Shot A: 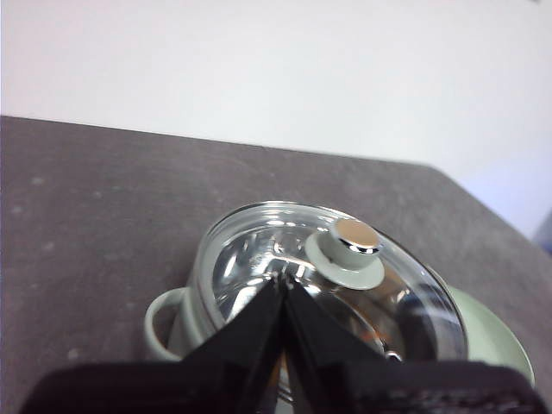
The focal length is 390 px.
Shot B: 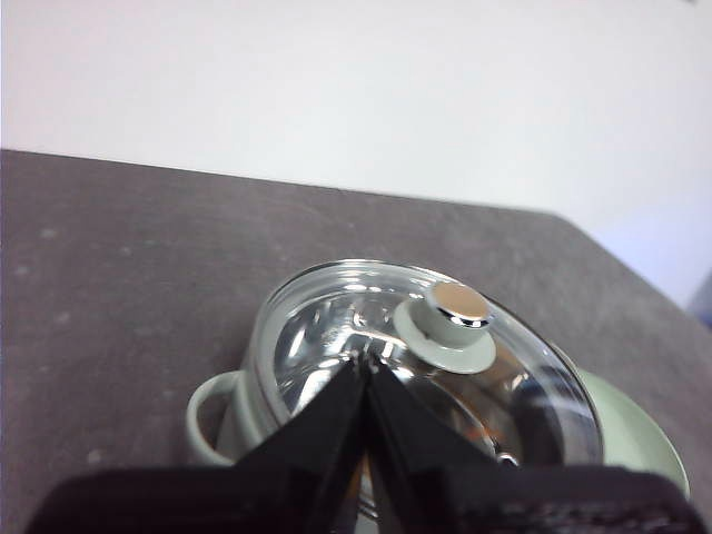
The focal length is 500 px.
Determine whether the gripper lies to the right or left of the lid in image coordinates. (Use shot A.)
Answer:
left
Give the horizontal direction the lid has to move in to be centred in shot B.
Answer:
left
